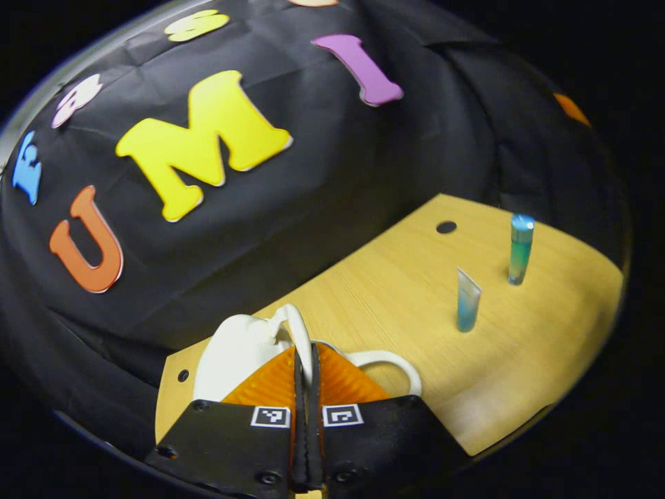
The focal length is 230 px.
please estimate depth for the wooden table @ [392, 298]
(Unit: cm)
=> 40.3 cm.
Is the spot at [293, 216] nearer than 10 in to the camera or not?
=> No.
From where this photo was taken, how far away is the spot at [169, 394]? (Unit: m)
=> 0.343 m.
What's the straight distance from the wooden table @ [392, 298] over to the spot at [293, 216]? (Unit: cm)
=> 28.5 cm.
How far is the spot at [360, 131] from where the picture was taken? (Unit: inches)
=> 17.7 in.
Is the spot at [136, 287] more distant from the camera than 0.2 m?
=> Yes.
